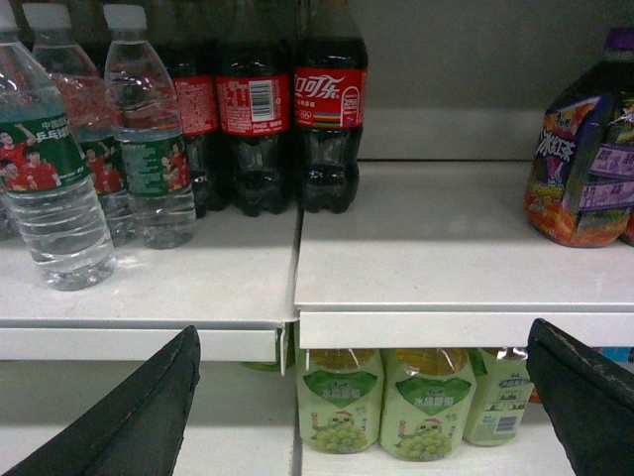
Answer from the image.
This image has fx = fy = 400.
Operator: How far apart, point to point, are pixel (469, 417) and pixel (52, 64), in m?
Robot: They're about 0.541 m apart.
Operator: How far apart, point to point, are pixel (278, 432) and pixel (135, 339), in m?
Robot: They're about 0.260 m apart.
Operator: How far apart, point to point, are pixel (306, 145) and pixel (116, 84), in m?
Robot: They're about 0.191 m apart.
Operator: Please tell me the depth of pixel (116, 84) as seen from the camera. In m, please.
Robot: It's about 0.341 m away.
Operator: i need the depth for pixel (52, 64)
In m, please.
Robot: 0.333 m from the camera.
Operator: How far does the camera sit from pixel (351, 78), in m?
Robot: Its depth is about 0.395 m.
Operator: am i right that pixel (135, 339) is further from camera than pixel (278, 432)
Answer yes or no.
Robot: no
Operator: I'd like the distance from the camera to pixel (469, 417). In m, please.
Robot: It's 0.447 m away.
